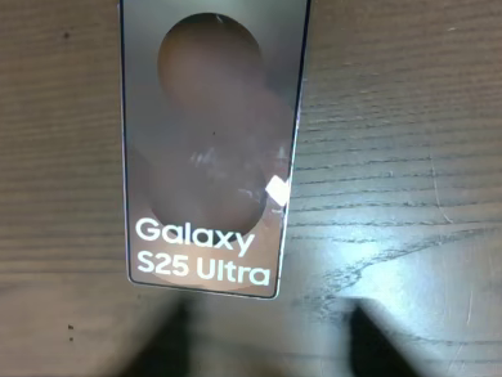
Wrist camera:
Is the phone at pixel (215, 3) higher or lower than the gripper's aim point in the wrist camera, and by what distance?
Up by 60 millimeters.
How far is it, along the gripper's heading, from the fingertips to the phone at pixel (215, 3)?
105 millimeters.
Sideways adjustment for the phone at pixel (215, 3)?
Left by 26 millimeters.
